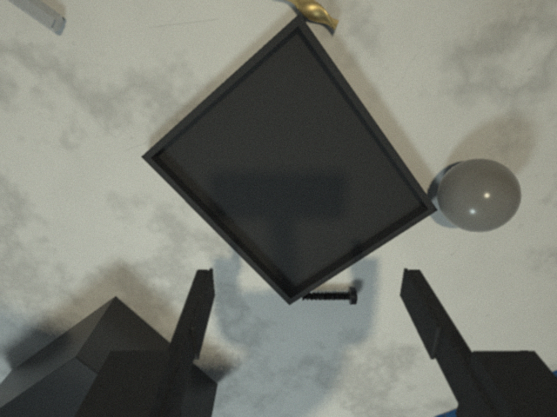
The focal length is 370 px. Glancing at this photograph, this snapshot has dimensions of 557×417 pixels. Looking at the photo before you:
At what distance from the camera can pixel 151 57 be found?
18.8 centimetres

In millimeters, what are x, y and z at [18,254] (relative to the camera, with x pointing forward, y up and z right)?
(238, -30, -170)

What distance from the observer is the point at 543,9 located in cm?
17.8

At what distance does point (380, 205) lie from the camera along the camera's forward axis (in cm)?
21.8

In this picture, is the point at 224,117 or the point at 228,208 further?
the point at 228,208

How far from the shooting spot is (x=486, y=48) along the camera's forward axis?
185 millimetres

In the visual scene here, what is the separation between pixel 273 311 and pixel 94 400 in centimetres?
18.8

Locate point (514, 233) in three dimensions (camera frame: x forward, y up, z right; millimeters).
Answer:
(229, -16, 148)

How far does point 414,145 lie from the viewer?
0.206 meters

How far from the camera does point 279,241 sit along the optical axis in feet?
0.751

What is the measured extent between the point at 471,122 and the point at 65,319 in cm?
29.3

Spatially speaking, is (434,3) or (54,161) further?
(54,161)

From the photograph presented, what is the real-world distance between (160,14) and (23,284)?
0.653 feet

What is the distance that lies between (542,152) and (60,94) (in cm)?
26.9

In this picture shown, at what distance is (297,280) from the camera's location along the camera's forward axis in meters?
0.241

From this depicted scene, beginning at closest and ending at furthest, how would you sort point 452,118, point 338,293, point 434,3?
point 434,3 → point 452,118 → point 338,293

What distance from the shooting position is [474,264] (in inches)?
9.39
